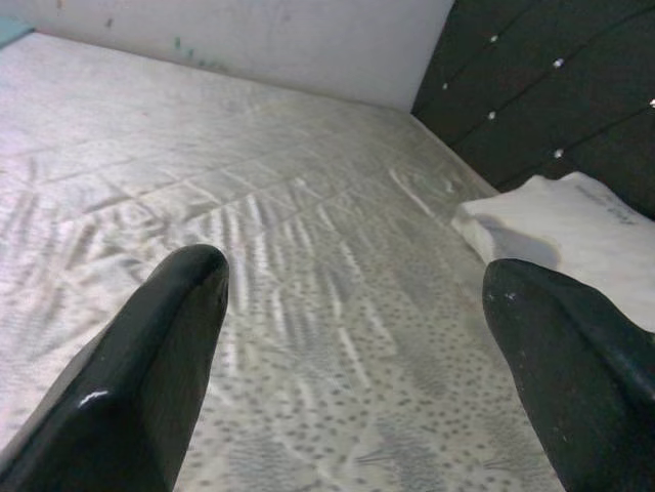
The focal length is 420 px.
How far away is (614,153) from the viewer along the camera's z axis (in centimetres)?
85.5

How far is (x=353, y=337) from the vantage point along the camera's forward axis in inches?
20.84

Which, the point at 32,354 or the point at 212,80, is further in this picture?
the point at 212,80

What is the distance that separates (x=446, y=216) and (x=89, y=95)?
0.80 metres

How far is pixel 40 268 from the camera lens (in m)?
0.48

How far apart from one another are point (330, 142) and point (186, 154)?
393mm

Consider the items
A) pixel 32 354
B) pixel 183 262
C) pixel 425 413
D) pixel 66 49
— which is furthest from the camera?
pixel 66 49

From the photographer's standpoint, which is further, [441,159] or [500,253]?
[441,159]

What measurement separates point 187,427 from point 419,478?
1.286 feet

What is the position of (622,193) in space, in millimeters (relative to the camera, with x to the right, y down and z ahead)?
(586, -105, 837)

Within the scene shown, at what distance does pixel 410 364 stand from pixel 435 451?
11.1cm

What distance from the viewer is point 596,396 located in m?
0.07

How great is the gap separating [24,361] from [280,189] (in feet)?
1.63

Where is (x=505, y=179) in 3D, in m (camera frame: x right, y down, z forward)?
(0.457, -0.173, 1.099)

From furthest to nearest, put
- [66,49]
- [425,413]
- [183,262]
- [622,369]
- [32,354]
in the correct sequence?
1. [66,49]
2. [425,413]
3. [32,354]
4. [183,262]
5. [622,369]

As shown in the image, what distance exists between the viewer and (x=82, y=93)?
0.87 m

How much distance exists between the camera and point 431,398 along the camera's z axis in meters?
0.49

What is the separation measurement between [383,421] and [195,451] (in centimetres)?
19.1

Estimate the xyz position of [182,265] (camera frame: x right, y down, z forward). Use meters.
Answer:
(-0.031, 0.004, 0.085)

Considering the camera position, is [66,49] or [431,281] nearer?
[431,281]

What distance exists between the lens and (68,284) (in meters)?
0.47

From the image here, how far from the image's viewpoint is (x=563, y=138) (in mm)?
956

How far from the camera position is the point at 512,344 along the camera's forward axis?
9.0 cm
